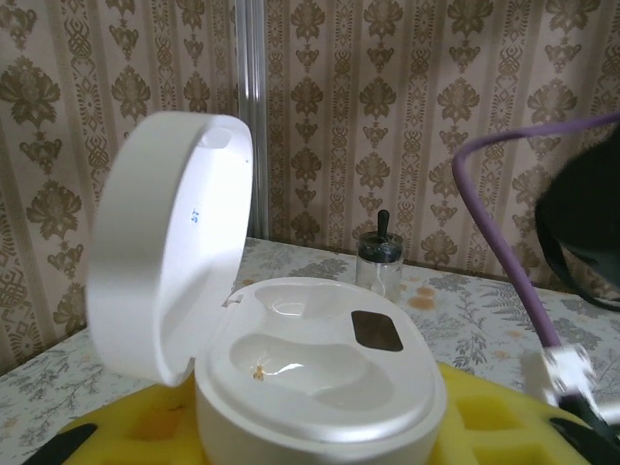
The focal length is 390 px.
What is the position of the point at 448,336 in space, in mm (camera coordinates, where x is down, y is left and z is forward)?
(137, -183, 509)

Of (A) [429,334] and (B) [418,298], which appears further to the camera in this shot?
(B) [418,298]

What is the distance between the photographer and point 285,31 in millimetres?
741

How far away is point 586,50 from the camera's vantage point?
57.0 centimetres

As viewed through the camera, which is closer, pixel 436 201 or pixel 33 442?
pixel 33 442

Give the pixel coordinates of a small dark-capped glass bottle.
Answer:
(379, 257)

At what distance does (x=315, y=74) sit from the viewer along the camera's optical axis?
0.74 metres

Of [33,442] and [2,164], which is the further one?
[2,164]

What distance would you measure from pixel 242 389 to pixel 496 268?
755 millimetres

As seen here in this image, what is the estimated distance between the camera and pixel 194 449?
2.19 inches

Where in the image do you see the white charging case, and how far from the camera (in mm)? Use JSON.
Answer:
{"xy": [321, 365], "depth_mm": 62}

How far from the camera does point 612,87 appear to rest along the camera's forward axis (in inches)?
22.42

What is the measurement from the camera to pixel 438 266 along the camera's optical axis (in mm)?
760

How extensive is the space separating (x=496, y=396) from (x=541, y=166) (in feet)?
2.24

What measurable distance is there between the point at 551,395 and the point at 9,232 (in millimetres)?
516

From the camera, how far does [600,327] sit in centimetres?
53.1

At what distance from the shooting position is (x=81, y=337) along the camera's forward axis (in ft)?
1.62

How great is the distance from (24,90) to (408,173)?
1.913 ft

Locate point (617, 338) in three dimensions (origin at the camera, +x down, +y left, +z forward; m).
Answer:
(0.141, -0.408, 0.505)
